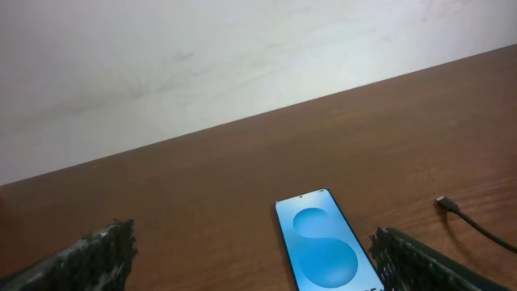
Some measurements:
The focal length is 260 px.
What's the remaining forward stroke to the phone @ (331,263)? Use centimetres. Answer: 11.3 centimetres
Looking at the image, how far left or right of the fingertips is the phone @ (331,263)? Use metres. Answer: right 0.073 metres
